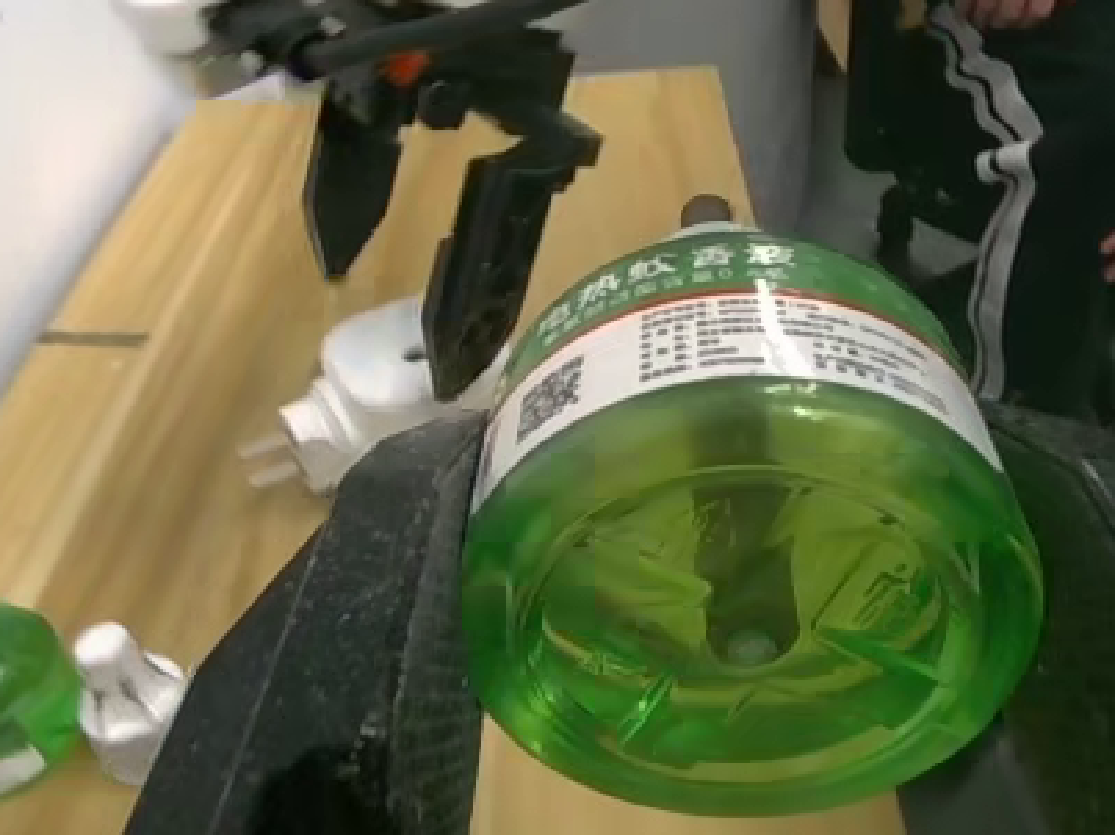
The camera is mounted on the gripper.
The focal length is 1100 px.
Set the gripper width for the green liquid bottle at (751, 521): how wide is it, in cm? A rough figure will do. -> It measures about 4 centimeters.
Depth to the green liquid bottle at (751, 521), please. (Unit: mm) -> Close to 74 millimeters.
